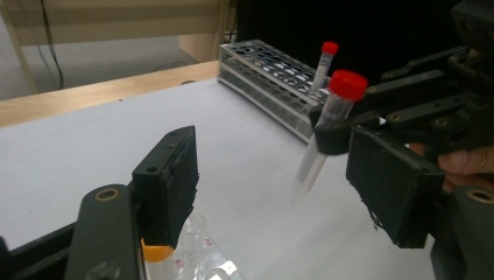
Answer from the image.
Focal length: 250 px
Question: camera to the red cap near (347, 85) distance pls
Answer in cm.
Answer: Close to 15.0 centimeters.

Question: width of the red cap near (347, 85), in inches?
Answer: roughly 0.9 inches

